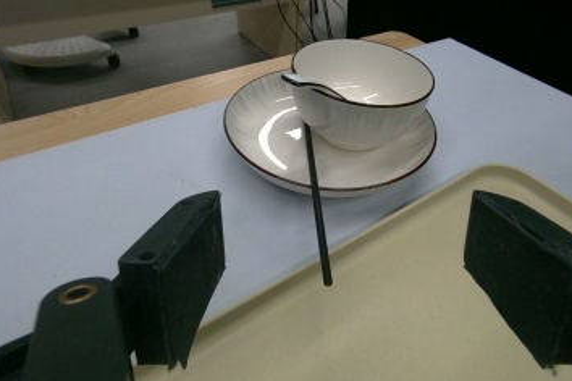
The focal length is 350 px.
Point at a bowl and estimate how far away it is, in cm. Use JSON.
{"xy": [383, 81], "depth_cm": 31.9}
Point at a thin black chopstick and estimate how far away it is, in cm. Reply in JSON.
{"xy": [307, 129], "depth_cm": 28.6}
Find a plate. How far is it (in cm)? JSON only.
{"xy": [262, 120], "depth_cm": 32.7}
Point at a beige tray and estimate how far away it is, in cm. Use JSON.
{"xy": [403, 326], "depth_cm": 20.3}
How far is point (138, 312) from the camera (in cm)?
6.6
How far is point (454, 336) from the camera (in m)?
0.20
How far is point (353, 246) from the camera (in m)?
0.23
